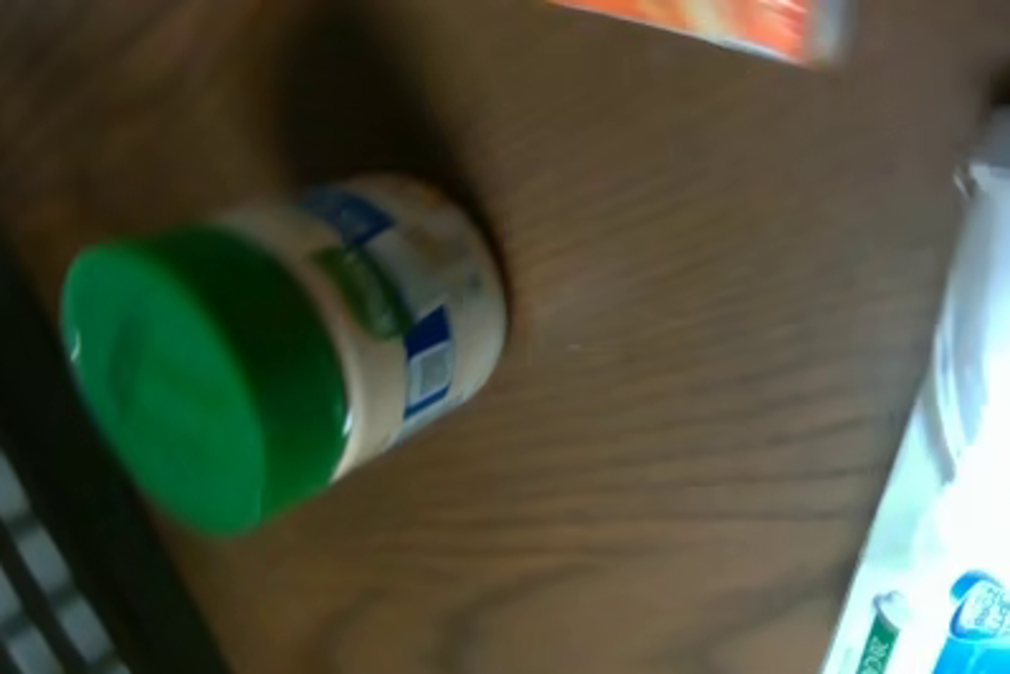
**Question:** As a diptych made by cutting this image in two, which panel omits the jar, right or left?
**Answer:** Right.

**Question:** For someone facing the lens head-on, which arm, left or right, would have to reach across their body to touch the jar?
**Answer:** Left.

